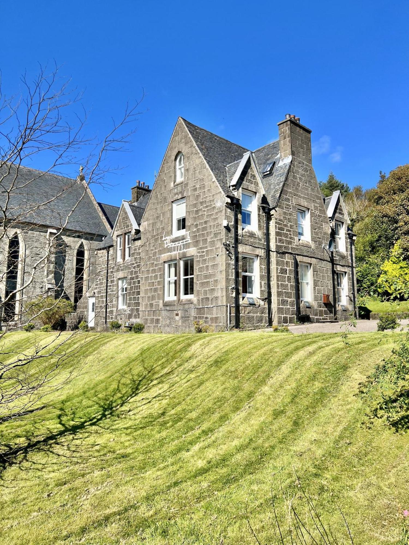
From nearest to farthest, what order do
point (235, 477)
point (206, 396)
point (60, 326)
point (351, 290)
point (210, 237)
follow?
point (235, 477), point (206, 396), point (210, 237), point (351, 290), point (60, 326)

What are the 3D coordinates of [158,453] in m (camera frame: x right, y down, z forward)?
(-0.80, 3.18, 6.78)

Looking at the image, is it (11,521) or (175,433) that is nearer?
(11,521)

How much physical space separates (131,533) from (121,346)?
10188 millimetres

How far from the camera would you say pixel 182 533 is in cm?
453

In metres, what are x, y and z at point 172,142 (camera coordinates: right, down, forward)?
(-1.74, -7.05, 20.97)

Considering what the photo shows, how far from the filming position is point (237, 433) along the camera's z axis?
6.62 m

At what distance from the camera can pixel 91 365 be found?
1369 centimetres

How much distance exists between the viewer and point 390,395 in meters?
6.06

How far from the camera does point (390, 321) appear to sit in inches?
446

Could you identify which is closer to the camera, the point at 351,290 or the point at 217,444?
the point at 217,444

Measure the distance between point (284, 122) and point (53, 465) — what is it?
19.3 m

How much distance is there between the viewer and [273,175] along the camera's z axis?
67.4 ft

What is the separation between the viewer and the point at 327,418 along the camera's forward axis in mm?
6109

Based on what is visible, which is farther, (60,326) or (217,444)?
(60,326)

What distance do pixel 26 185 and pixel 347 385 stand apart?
662 cm

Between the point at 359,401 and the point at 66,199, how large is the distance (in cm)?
3649

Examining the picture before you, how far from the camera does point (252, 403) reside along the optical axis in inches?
291

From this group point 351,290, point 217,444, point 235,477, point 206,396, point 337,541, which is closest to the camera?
point 337,541

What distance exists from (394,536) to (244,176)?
16187 mm

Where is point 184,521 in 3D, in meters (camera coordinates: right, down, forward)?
(-0.24, 3.04, 4.72)

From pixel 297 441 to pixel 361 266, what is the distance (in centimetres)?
308

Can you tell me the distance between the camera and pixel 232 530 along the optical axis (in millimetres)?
4395
